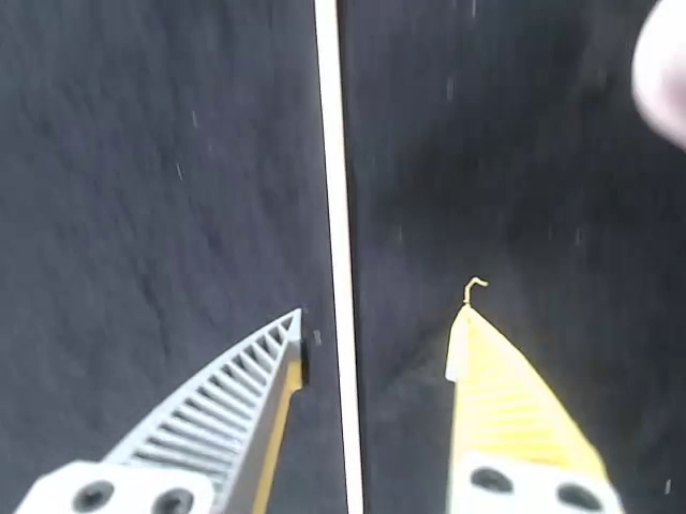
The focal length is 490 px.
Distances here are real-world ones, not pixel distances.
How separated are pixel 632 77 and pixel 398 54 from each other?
65 millimetres

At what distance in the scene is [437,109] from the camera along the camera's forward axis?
0.146 meters

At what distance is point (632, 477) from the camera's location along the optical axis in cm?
16.5

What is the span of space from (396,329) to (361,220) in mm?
39

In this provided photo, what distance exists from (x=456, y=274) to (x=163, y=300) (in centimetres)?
10.4

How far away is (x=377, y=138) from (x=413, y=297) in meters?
0.053

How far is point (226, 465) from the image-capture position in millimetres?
83

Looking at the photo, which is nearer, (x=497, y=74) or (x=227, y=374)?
(x=227, y=374)

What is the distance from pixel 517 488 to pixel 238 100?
0.130m

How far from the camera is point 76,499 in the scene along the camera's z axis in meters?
0.070

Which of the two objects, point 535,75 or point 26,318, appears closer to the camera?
point 535,75

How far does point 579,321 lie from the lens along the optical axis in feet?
0.508

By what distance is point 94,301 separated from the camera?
18.3cm

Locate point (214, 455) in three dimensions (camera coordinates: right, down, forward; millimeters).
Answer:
(-20, 35, 84)

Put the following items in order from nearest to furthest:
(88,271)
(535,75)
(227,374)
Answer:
(227,374) → (535,75) → (88,271)

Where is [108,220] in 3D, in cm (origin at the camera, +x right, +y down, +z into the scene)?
(-7.9, -1.1, 17.3)

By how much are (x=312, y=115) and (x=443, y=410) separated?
10.9 cm

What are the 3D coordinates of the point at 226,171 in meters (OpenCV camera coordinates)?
(-0.035, -0.026, 0.162)

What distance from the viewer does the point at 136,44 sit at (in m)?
0.156

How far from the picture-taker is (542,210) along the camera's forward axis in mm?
148

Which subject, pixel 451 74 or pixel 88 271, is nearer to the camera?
pixel 451 74

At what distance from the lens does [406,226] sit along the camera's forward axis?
0.156 meters

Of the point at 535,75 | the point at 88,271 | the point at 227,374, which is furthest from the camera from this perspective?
the point at 88,271
